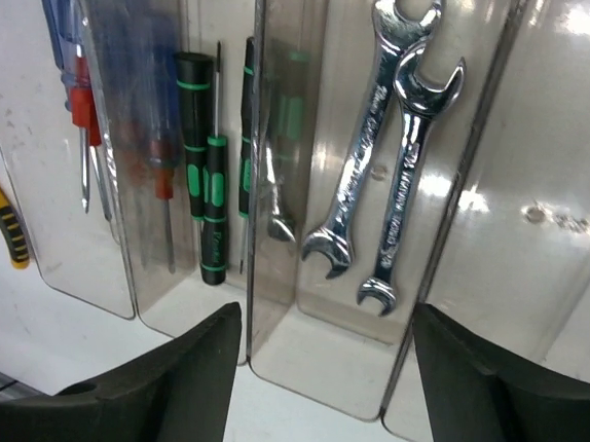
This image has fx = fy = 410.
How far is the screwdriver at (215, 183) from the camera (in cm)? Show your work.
Physical size ≈ 14.5 cm
Endpoints: (213, 285), (220, 45)
Size in pixels = sqrt((220 - 213)^2 + (285 - 45)^2) = 240 px
Depth = focal length * physical size / size in pixels = 410 * 14.5 / 240 = 24.8 cm
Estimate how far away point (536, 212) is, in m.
0.19
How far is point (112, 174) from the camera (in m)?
0.20
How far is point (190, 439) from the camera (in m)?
0.09
